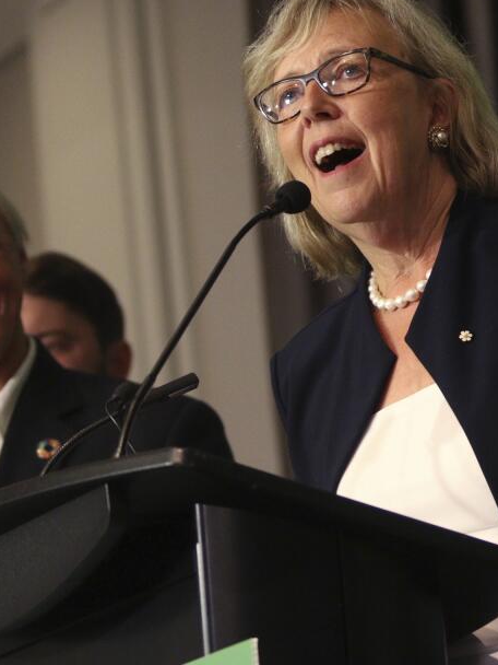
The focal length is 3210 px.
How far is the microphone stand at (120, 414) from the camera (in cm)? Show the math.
Edge pixels: (42, 474), (197, 375)
True span across the view ≈ 13.5 cm
Apparent span = √((197 − 42)² + (474 − 375)²) = 184 px
Depth = focal length × true span / apparent span = 3210 × 13.5 / 184 = 235.5 cm
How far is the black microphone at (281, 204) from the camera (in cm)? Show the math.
Edge pixels: (308, 189), (114, 450)
True span across the view ≈ 24.1 cm
Apparent span = √((308 − 114)² + (450 − 189)²) = 325 px
Depth = focal length × true span / apparent span = 3210 × 24.1 / 325 = 238.0 cm
